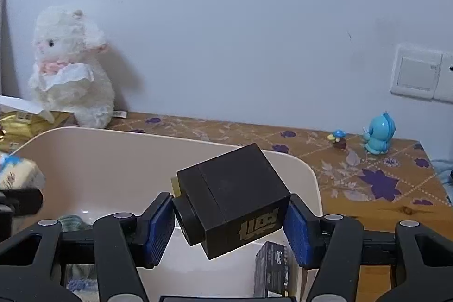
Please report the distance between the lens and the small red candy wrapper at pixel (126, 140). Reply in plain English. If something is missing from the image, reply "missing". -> missing
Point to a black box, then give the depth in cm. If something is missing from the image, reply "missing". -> (232, 201), 12.6cm
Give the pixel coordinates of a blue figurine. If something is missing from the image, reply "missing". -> (380, 134)
